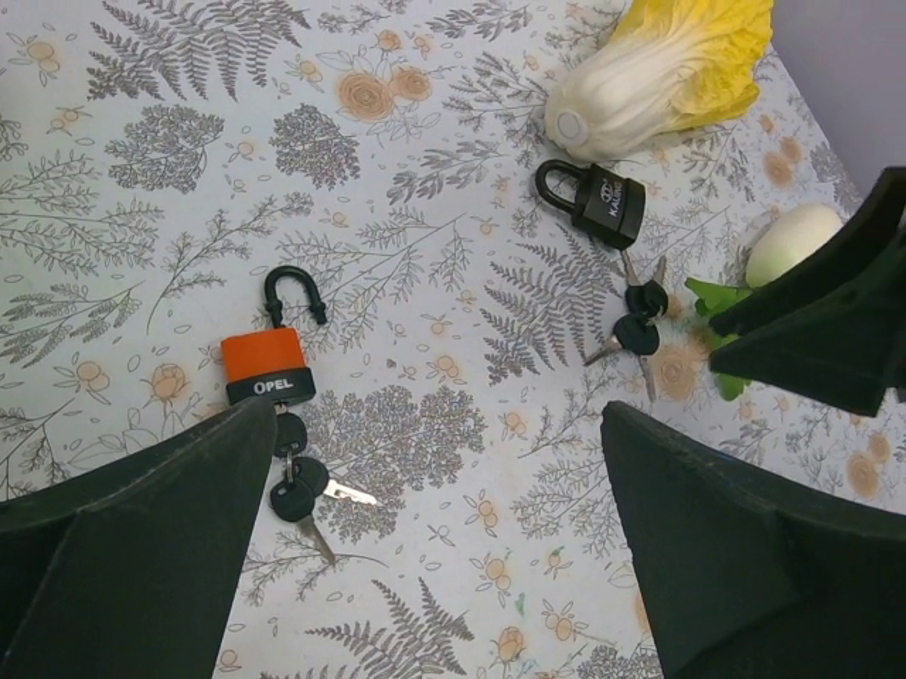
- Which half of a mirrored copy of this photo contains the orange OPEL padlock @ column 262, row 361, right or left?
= right
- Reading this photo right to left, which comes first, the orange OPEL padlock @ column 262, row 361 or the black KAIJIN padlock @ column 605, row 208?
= the black KAIJIN padlock
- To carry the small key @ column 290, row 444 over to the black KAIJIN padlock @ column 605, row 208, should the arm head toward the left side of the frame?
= no
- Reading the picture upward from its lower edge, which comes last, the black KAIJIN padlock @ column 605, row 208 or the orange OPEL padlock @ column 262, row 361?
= the black KAIJIN padlock
